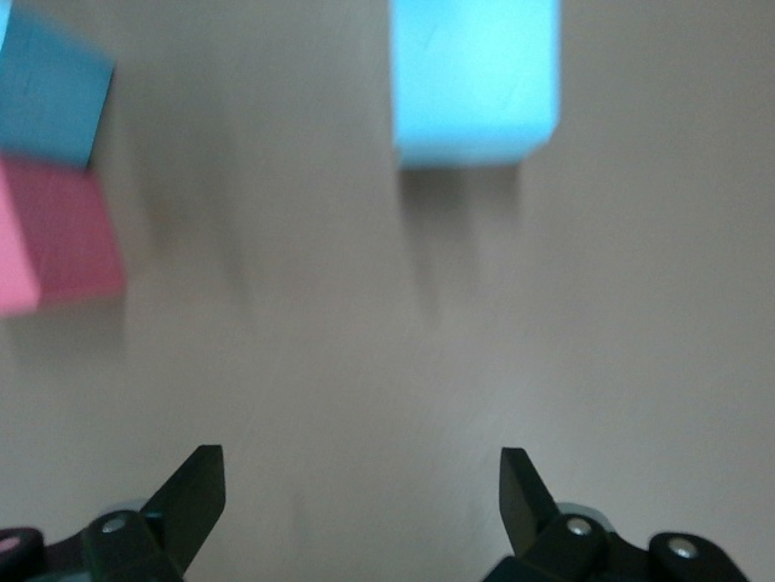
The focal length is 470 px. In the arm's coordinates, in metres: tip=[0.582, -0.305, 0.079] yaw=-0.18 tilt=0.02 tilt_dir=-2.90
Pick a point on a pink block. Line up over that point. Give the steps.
Pink block: at (61, 255)
Where the gripper would land: (375, 398)
Offset right in the picture ≈ -0.134 m
Offset up in the picture ≈ 0.078 m
Picture right, in the arm's axes = (cos(yaw), sin(yaw)) = (cos(-0.18), sin(-0.18)) = (0.984, -0.179)
Picture up, in the arm's axes = (-sin(yaw), cos(yaw)) = (0.179, 0.984)
Move = offset right × picture right + offset up × picture up = -0.134 × (0.984, -0.179) + 0.078 × (0.179, 0.984) = (-0.118, 0.101) m
New position = tip + move = (0.582, -0.305) + (-0.118, 0.101) = (0.464, -0.204) m
Length of the move = √((-0.118)² + 0.101²) = 0.155 m
Lined up before moving (within 0.02 m)? 0.155 ≥ 0.02, so no
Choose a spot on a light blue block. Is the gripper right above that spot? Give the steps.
Light blue block: at (475, 61)
Where the gripper would land: (375, 398)
Offset right in the picture ≈ 0.043 m
Offset up in the picture ≈ 0.147 m
Picture right, in the arm's axes = (cos(yaw), sin(yaw)) = (cos(-0.18), sin(-0.18)) = (0.984, -0.179)
Picture up, in the arm's axes = (-sin(yaw), cos(yaw)) = (0.179, 0.984)
Move = offset right × picture right + offset up × picture up = 0.043 × (0.984, -0.179) + 0.147 × (0.179, 0.984) = (0.069, 0.137) m
New position = tip + move = (0.582, -0.305) + (0.069, 0.137) = (0.651, -0.168) m
Length of the move = √(0.069² + 0.137²) = 0.153 m
Lined up (within 0.02 m)? 0.153 ≥ 0.02, so no
